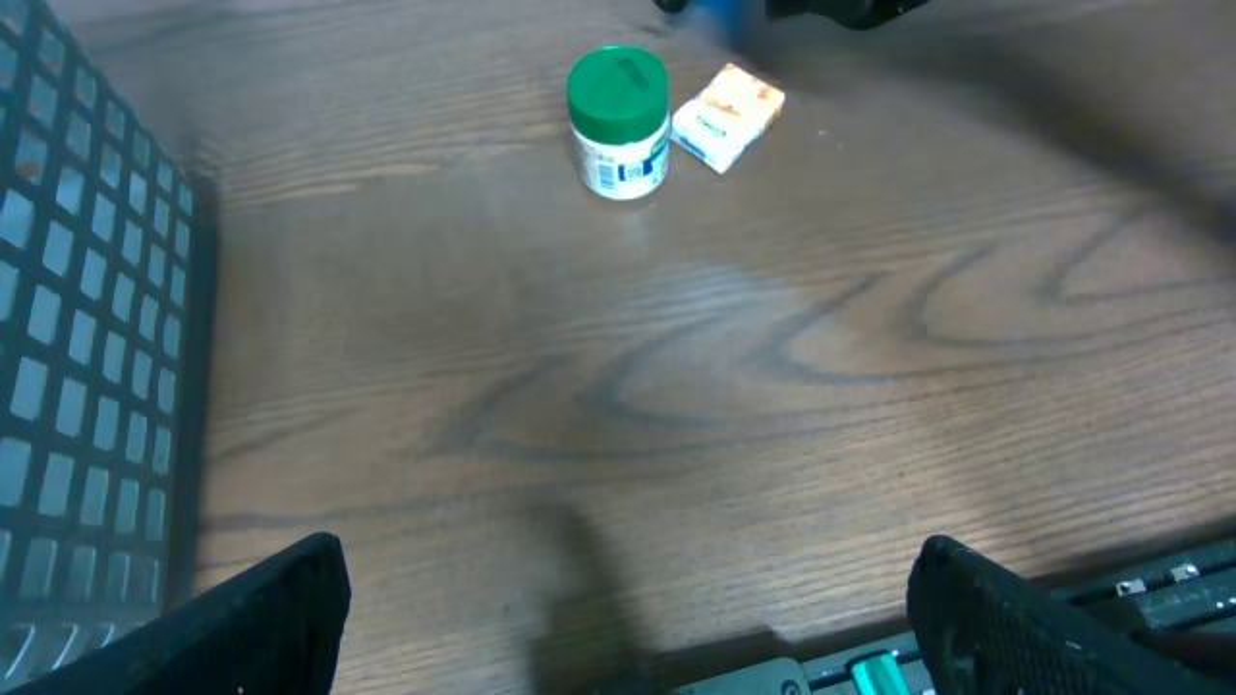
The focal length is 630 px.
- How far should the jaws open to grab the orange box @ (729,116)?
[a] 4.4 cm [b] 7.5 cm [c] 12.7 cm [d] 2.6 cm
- [b]
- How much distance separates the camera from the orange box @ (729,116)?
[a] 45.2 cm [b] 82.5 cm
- [a]
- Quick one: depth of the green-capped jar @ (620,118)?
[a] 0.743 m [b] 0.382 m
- [b]
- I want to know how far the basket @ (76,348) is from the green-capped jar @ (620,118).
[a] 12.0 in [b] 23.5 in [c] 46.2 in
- [a]
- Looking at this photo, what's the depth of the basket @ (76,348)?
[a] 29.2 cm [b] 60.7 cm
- [a]
